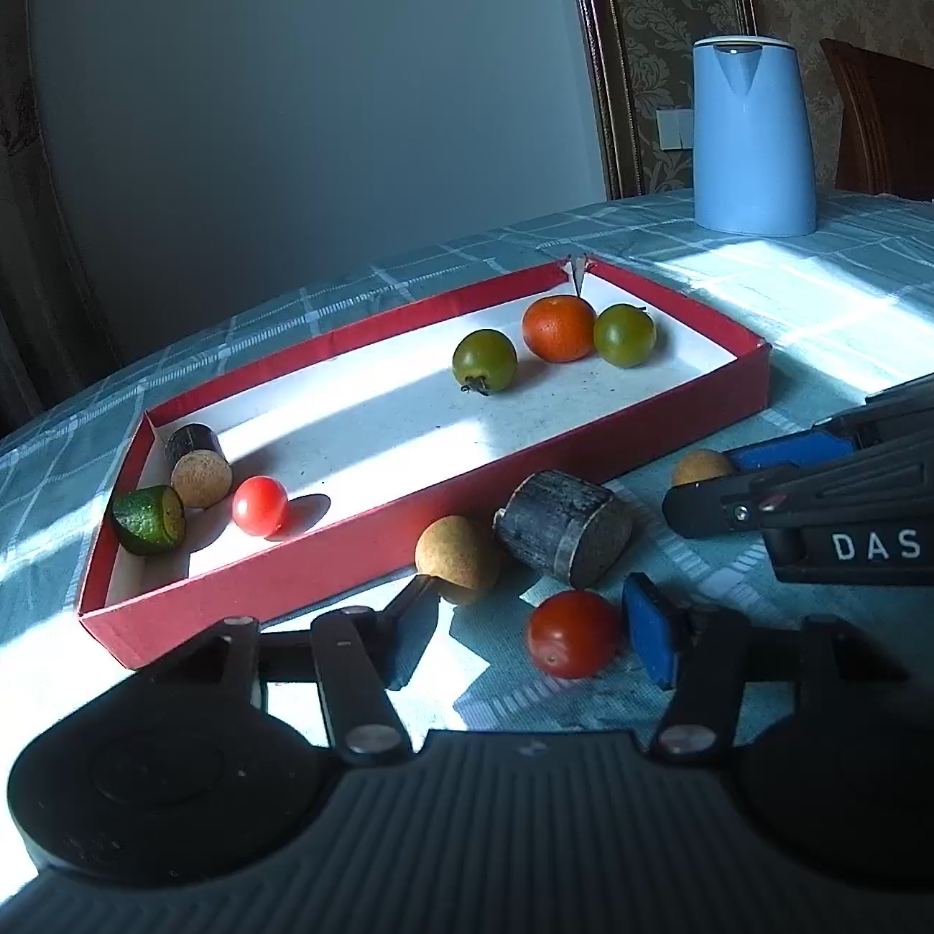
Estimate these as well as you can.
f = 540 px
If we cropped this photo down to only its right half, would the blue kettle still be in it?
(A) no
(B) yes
B
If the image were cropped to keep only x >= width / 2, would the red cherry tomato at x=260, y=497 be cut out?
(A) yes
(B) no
A
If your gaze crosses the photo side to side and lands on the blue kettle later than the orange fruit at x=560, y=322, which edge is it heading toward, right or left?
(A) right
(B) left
A
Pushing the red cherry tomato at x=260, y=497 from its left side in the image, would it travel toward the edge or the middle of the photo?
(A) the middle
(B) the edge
A
